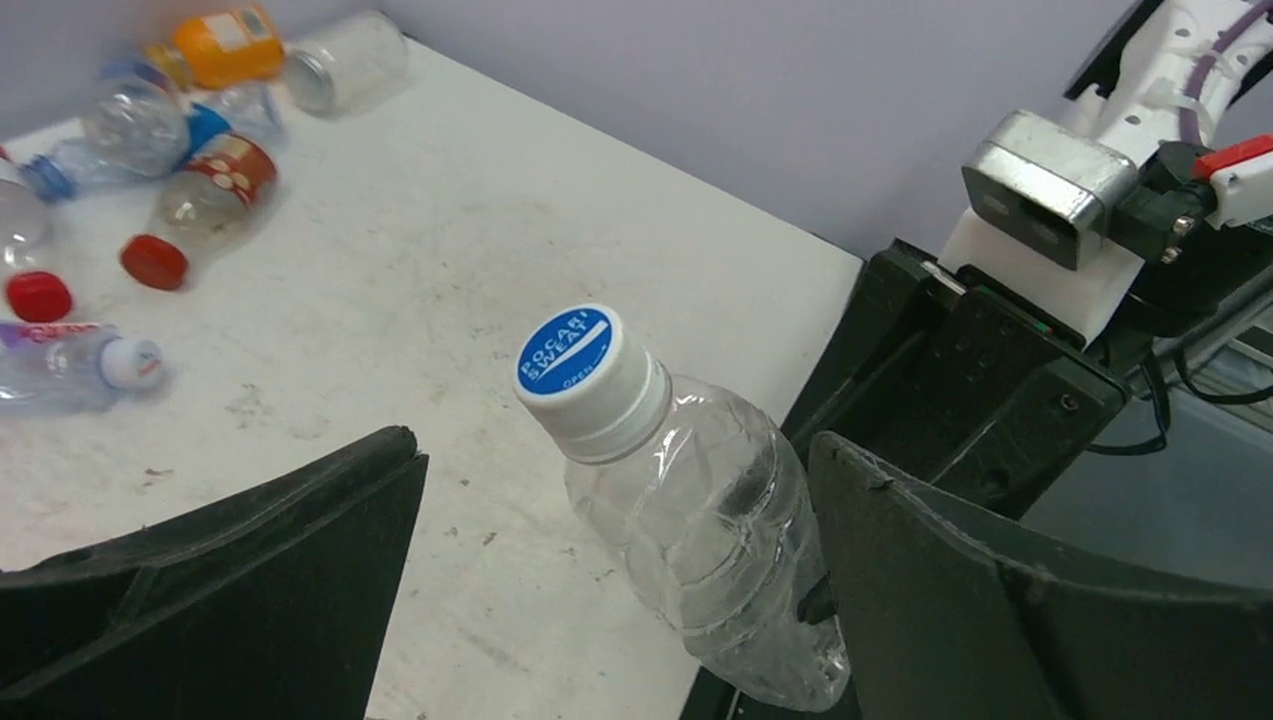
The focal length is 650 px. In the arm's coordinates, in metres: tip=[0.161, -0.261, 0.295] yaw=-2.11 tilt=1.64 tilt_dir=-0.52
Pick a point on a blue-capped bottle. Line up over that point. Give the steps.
Blue-capped bottle: pixel (686, 491)
Spot straight below the gripper: (610, 441)
Offset right in the picture ≈ 0.022 m
Offset up in the picture ≈ -0.002 m
Picture right, in the arm's axes = (cos(yaw), sin(yaw)) = (cos(-2.11), sin(-2.11)) = (-0.513, -0.858)
Picture up, in the arm's axes = (-sin(yaw), cos(yaw)) = (0.858, -0.513)
Move = offset right * picture right + offset up * picture up = 0.022 * (-0.513, -0.858) + (-0.002) * (0.858, -0.513) = (-0.013, -0.018) m
New position = tip + move = (0.161, -0.261) + (-0.013, -0.018) = (0.148, -0.279) m
Distance to move = sqrt((-0.013)^2 + (-0.018)^2) = 0.022 m
Already lined up (within 0.02 m)? 0.022 >= 0.02, so no
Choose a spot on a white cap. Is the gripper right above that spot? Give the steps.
White cap: pixel (595, 383)
Spot straight below the gripper: (610, 441)
Offset right in the picture ≈ -0.007 m
Offset up in the picture ≈ 0.002 m
Picture right, in the arm's axes = (cos(yaw), sin(yaw)) = (cos(-2.11), sin(-2.11)) = (-0.513, -0.858)
Picture up, in the arm's axes = (-sin(yaw), cos(yaw)) = (0.858, -0.513)
Move = offset right * picture right + offset up * picture up = -0.007 * (-0.513, -0.858) + 0.002 * (0.858, -0.513) = (0.005, 0.005) m
New position = tip + move = (0.161, -0.261) + (0.005, 0.005) = (0.166, -0.256) m
Distance to move = sqrt(0.005^2 + 0.005^2) = 0.007 m
Lined up (within 0.02 m)? 0.007 < 0.02, so yes
